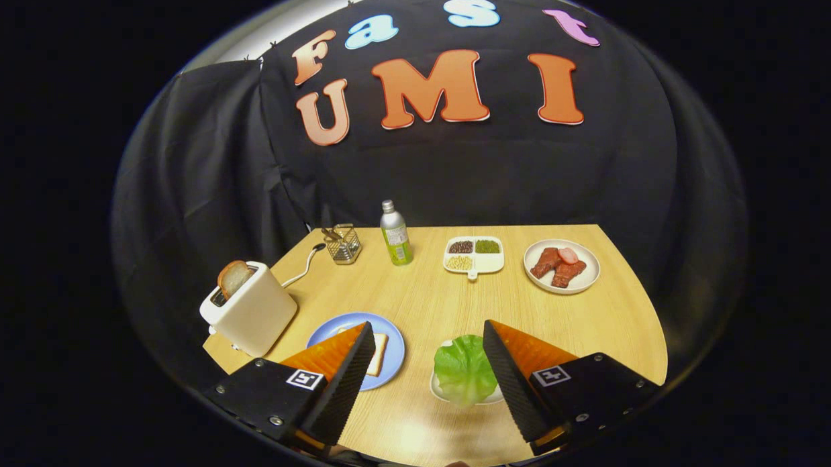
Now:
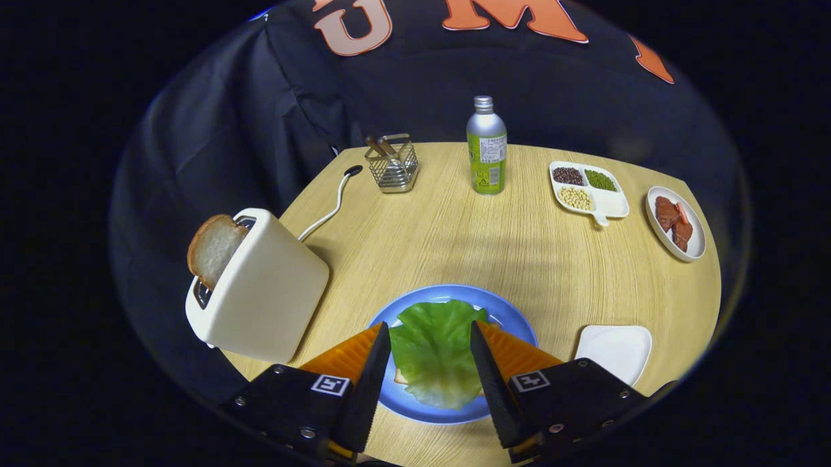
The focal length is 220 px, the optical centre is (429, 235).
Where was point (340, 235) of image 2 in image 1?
[306, 288]
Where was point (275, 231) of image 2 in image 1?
[268, 277]
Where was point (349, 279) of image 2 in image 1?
[308, 313]
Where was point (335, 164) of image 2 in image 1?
[307, 240]
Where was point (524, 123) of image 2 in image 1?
[443, 205]
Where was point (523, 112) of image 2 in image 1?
[441, 197]
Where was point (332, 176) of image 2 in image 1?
[304, 249]
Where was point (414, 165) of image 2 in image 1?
[357, 245]
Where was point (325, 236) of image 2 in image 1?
[297, 288]
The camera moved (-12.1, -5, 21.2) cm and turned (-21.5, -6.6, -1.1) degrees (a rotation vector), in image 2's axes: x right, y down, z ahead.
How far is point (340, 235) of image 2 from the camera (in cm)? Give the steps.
Match in image 1: (306, 288)
Lens distortion: too large to triangulate
Depth ≈ 40.9 cm
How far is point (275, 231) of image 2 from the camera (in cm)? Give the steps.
Match in image 1: (268, 277)
Lens distortion: too large to triangulate
Depth ≈ 21.5 cm
